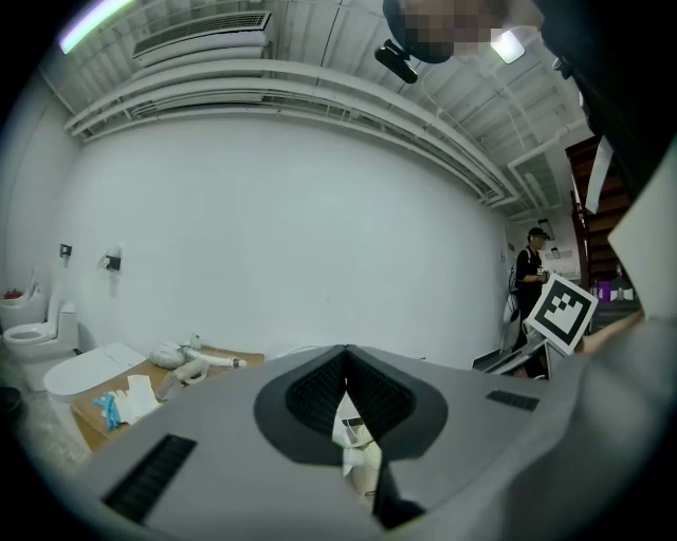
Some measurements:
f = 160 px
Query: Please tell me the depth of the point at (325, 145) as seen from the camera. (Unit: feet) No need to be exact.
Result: 4 feet
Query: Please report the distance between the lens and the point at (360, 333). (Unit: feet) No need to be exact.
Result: 4 feet
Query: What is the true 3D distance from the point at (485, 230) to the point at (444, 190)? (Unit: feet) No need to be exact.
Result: 3 feet
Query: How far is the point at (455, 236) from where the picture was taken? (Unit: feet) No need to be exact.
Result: 5 feet
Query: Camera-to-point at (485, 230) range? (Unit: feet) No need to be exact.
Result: 6 feet
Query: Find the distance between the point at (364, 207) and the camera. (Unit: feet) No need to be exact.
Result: 4 feet
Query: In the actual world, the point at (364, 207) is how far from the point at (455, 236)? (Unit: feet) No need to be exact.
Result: 4 feet
